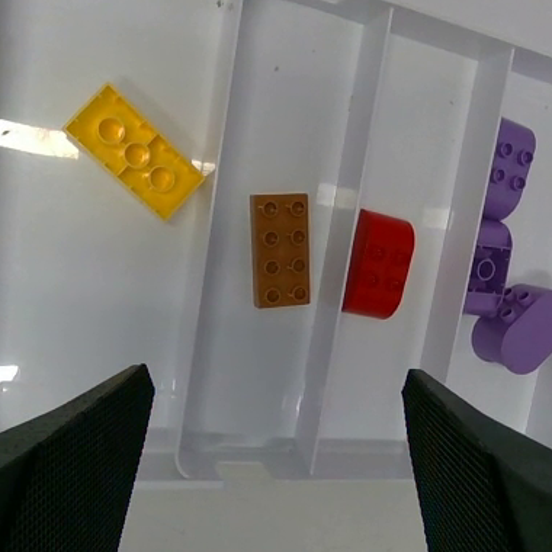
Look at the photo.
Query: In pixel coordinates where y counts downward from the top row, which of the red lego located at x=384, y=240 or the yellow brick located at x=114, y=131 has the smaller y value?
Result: The yellow brick
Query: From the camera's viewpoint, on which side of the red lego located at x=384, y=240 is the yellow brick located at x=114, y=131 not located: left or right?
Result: Right
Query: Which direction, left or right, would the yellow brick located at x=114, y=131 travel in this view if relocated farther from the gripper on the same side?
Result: Left
